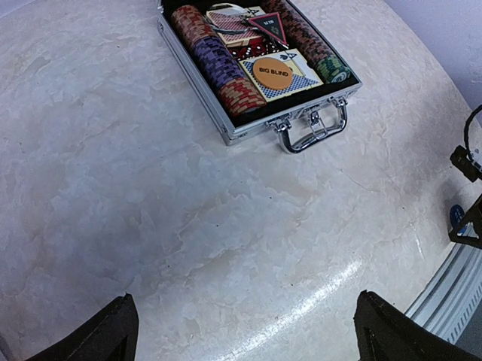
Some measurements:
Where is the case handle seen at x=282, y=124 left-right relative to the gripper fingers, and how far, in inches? 1.6 in right.
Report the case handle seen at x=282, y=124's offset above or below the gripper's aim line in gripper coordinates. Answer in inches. 0.8 in up.
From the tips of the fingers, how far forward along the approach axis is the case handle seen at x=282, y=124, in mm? 206 mm.
